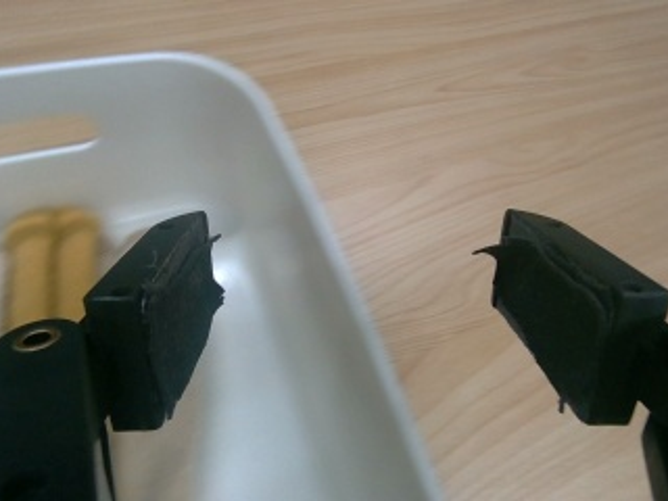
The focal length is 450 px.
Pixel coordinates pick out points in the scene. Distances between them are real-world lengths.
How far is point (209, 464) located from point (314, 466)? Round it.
About 0.05 m
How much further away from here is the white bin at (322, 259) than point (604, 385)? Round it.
About 0.17 m
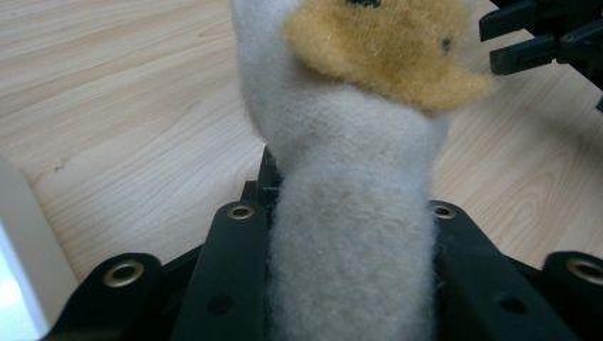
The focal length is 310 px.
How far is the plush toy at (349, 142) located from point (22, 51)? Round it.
About 0.29 m
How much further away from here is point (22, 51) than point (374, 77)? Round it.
About 0.16 m
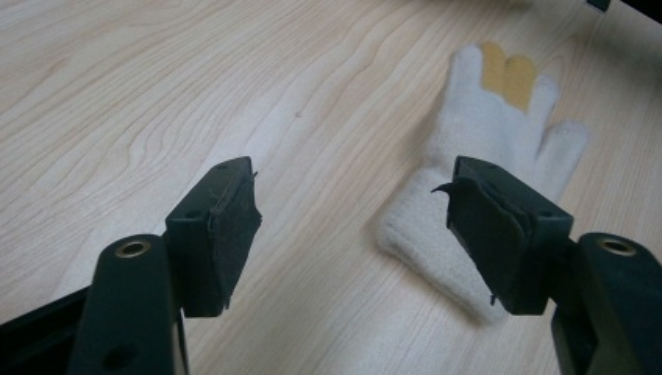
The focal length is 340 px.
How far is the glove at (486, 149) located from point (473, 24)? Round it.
About 0.15 m
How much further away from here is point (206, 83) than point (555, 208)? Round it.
About 0.13 m
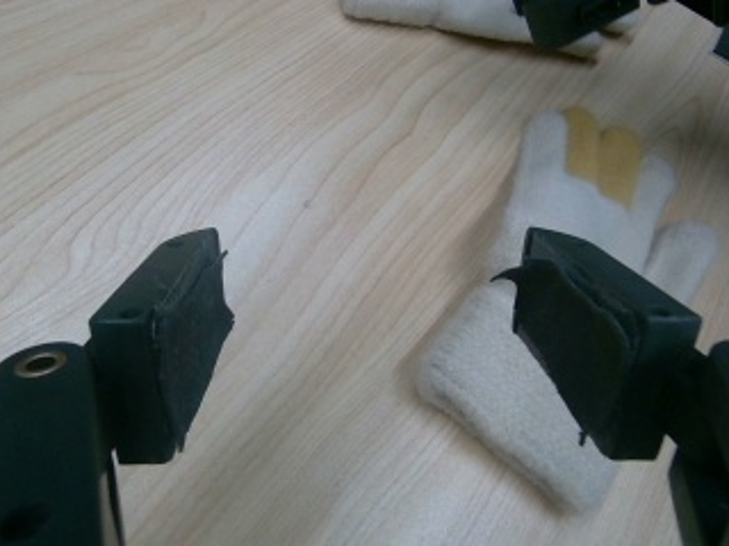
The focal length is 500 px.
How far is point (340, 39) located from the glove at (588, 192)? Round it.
About 0.15 m
